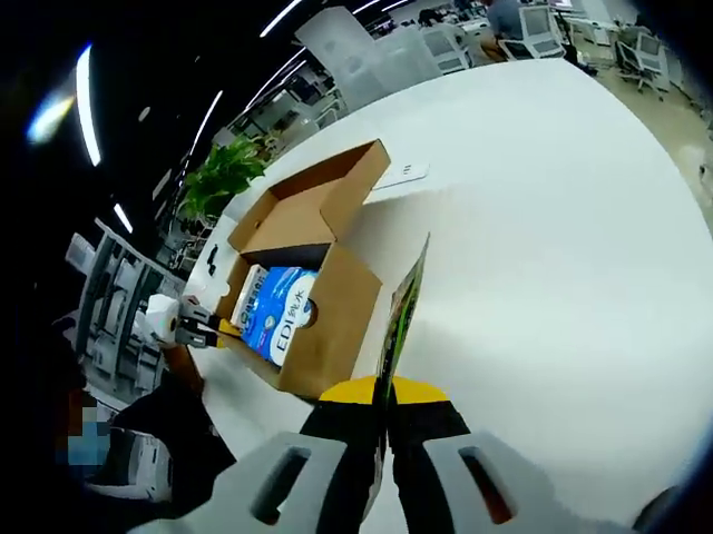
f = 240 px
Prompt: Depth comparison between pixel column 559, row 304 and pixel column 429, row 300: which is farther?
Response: pixel column 429, row 300

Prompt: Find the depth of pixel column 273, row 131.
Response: 441.0 cm

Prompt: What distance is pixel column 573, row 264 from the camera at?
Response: 16.6 cm

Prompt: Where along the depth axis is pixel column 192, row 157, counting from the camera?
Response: 394.3 cm

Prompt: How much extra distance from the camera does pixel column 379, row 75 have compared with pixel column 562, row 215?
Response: 53.9 cm

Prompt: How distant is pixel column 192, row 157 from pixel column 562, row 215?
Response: 661.6 cm

